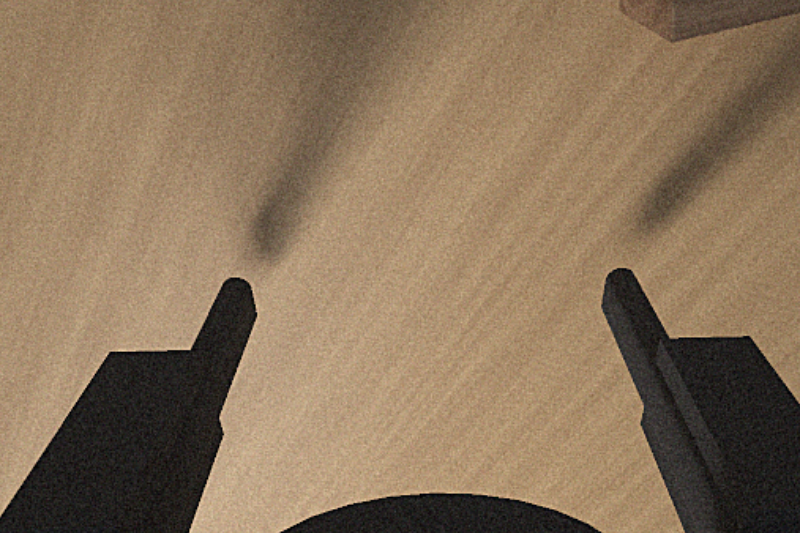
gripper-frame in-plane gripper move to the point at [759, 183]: 8 cm right and 2 cm up
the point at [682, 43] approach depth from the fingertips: 1 cm
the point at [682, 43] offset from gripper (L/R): 5 cm right
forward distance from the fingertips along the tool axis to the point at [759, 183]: 1 cm
